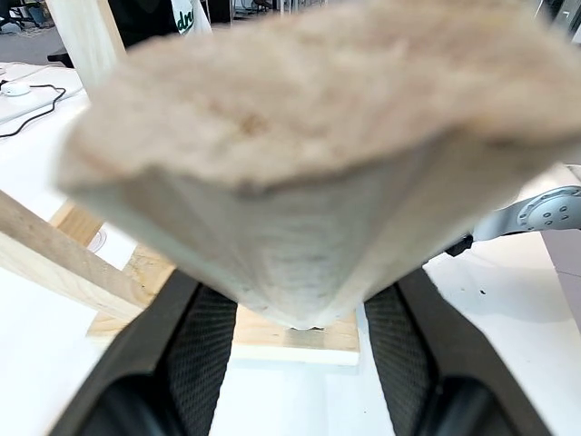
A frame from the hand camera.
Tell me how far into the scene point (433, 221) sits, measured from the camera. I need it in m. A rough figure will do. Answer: About 0.05 m.
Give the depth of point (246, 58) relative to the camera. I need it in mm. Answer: It's roughly 45 mm from the lens.
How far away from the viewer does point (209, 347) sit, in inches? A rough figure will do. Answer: 3 in from the camera.
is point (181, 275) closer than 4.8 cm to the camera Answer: no
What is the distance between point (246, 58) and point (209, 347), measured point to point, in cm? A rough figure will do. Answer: I get 6 cm.
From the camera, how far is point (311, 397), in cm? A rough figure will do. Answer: It's 23 cm away.
